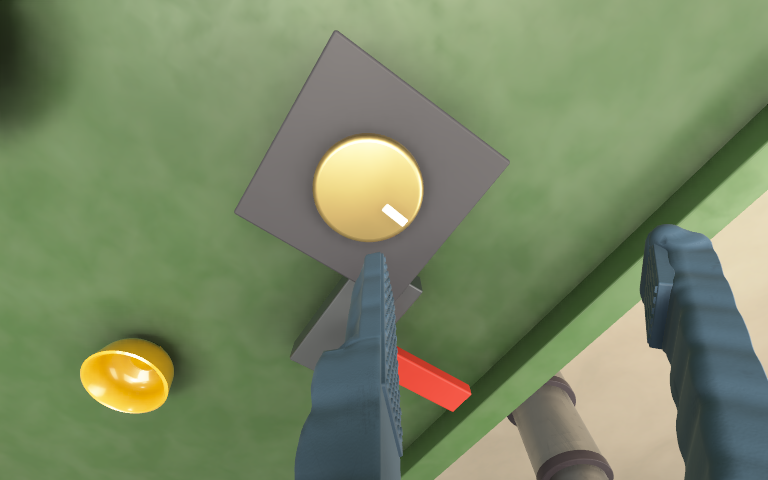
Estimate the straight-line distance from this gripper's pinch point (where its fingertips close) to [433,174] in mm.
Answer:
78

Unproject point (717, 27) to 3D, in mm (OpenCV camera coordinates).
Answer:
(241, -153, 272)

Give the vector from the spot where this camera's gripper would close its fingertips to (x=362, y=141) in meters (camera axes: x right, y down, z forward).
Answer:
(-0.016, -0.079, 0.018)

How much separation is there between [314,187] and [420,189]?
0.215 feet

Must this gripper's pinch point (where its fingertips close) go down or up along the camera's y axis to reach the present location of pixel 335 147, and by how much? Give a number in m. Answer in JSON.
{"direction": "up", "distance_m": 0.076}

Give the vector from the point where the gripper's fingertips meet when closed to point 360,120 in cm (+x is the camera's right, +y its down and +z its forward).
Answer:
(-1.7, -9.3, 2.2)

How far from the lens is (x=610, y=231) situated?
34.0 cm

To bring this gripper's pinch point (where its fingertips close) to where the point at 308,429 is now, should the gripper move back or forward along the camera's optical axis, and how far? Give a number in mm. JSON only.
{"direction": "back", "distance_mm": 101}

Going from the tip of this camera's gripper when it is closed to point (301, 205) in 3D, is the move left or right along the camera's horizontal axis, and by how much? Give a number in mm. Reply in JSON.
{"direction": "left", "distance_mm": 57}

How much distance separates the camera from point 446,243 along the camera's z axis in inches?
13.51

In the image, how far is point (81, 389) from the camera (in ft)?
1.358

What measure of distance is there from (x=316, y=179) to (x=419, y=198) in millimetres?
65

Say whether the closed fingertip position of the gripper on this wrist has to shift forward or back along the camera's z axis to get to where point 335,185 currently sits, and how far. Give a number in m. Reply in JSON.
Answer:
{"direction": "forward", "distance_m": 0.029}

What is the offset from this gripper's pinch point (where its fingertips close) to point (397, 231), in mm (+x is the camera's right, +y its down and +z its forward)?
(5, -27, 42)

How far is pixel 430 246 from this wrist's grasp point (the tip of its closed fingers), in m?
0.067

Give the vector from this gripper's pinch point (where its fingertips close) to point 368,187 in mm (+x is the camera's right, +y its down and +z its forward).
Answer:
(-13, -54, 29)

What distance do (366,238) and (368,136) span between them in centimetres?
6.5

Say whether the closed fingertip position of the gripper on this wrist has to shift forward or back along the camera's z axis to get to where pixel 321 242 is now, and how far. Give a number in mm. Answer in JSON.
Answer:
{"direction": "forward", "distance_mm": 56}

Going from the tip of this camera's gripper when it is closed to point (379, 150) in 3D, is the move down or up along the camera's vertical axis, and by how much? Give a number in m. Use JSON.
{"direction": "up", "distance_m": 0.074}

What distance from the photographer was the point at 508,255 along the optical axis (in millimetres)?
349
